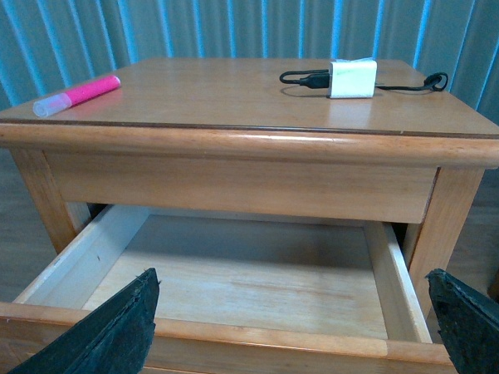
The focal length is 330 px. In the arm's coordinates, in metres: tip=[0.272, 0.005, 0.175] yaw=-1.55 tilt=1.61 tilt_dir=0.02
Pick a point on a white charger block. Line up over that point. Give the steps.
White charger block: pixel (353, 77)
Spot straight below the gripper: (286, 339)
Gap right in the picture ≈ 0.090 m
Gap up in the picture ≈ 0.299 m
Picture right, in the arm's axes = (cos(yaw), sin(yaw)) = (cos(-1.55), sin(-1.55)) = (0.021, -1.000)
Picture up, in the arm's axes = (-sin(yaw), cos(yaw)) = (1.000, 0.021)
Move = gap right × picture right + gap up × picture up = 0.090 × (0.021, -1.000) + 0.299 × (1.000, 0.021) = (0.301, -0.084) m
Goal = tip + move = (0.272, 0.005) + (0.301, -0.084) = (0.573, -0.079) m
Distance to move = √(0.301² + (-0.084)²) = 0.313 m
Lined up to begin with (within 0.02 m)? 0.313 ≥ 0.02, so no
